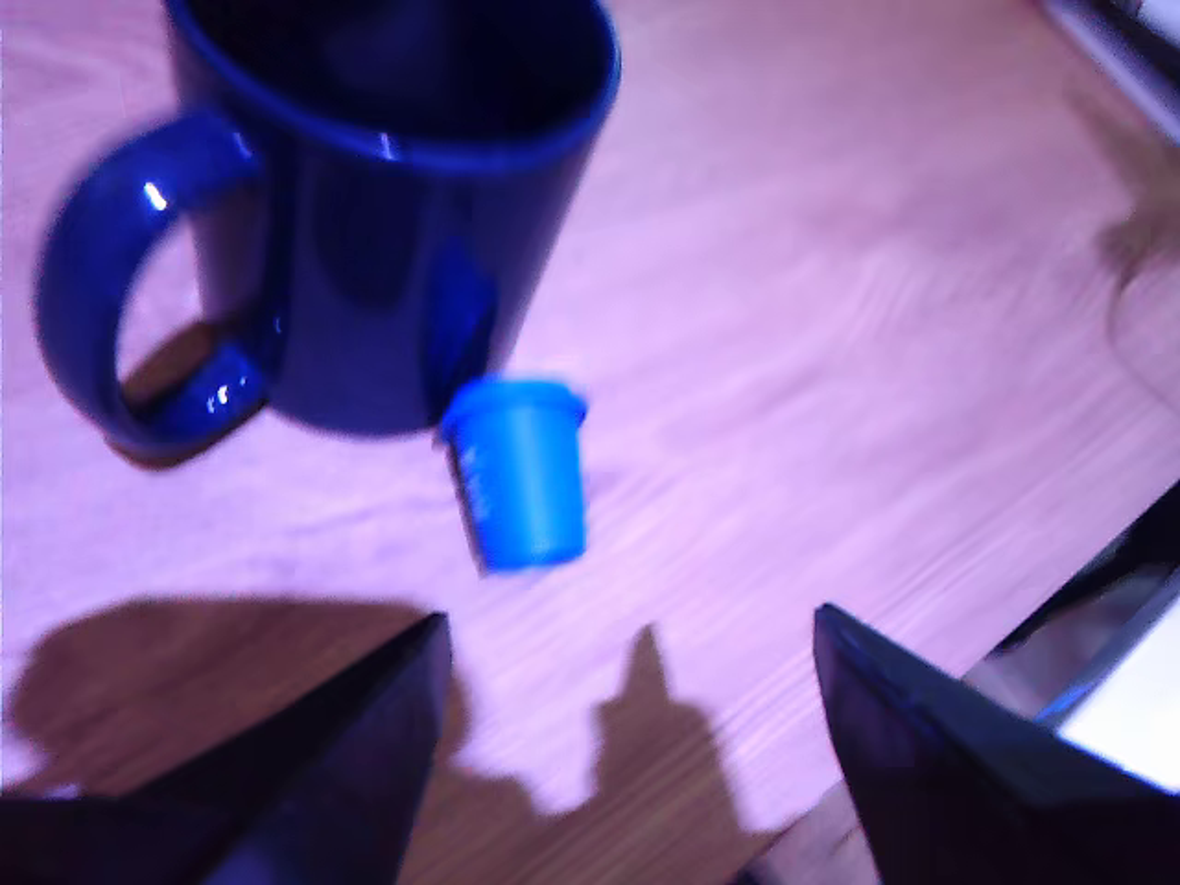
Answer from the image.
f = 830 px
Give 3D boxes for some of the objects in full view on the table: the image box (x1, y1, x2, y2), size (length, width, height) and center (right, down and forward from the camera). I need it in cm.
blue plastic cup: [439, 380, 586, 572]; [3.9, 3.2, 3.5]; [-1.9, 1.2, 19.8] cm

